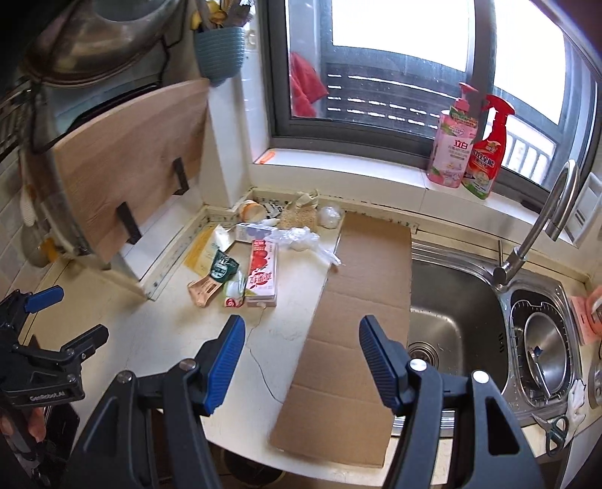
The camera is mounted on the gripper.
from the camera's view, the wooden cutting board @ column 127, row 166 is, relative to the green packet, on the left.
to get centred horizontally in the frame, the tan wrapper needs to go right.
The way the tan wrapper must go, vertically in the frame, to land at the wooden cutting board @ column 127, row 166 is up.
